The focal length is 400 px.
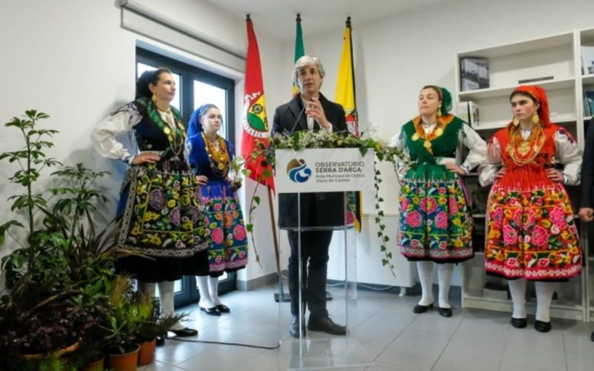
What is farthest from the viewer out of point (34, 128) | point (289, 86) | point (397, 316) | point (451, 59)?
point (289, 86)

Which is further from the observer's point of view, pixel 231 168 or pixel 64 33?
pixel 231 168

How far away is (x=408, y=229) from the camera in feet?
9.03

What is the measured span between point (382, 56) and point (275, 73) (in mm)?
1082

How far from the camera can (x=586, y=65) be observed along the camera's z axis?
2602mm

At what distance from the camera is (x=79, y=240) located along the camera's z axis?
198 cm

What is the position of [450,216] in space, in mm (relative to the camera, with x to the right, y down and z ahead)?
(1035, 208, 2668)

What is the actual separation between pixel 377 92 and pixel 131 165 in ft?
7.59

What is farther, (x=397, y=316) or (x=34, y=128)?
(x=397, y=316)

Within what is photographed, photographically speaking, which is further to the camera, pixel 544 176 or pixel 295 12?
pixel 295 12

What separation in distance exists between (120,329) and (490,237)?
2189mm

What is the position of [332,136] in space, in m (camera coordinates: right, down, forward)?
(0.16, -0.22, 1.80)

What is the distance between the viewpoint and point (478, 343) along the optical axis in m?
2.19

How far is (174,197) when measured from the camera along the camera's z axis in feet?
7.23

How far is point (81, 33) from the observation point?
2.31m

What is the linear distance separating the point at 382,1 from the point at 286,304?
2635mm

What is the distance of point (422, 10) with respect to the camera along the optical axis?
11.3ft

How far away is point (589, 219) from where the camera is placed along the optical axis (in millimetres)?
2324

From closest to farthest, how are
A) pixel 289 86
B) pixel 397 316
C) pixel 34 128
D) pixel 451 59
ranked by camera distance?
pixel 34 128
pixel 397 316
pixel 451 59
pixel 289 86

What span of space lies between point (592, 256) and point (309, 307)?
6.46ft

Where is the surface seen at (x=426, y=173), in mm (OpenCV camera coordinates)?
(889, -79, 2713)

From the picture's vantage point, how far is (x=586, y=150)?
2.33 m

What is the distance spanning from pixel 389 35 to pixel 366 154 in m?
2.21
